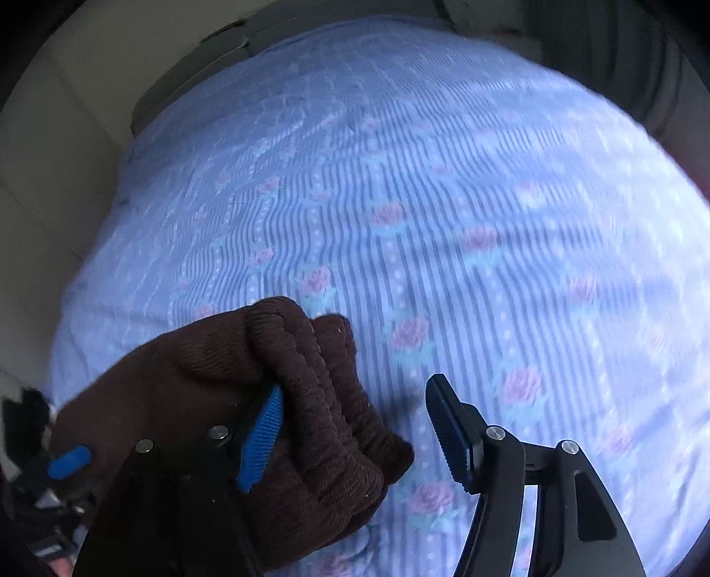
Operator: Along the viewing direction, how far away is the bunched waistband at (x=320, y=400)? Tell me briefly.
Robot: Along the camera's viewing axis, the bunched waistband at (x=320, y=400) is 102 millimeters out.
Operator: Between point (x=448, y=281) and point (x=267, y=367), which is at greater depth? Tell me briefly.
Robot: Of point (x=448, y=281) and point (x=267, y=367), the one sitting further away is point (x=448, y=281).
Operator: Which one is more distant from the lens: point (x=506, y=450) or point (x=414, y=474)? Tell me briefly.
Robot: When point (x=506, y=450) and point (x=414, y=474) are compared by camera distance, the farther is point (x=414, y=474).
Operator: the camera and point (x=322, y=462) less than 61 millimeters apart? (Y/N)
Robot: N
